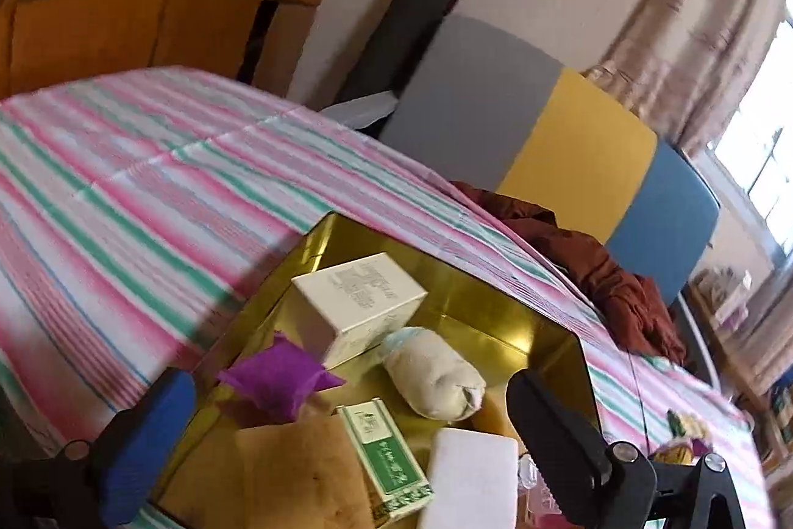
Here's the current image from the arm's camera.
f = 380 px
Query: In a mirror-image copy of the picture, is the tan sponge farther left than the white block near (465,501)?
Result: no
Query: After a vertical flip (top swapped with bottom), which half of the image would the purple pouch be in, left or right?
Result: left
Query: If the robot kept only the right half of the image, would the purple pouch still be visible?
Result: no
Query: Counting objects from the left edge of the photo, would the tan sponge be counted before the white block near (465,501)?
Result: yes
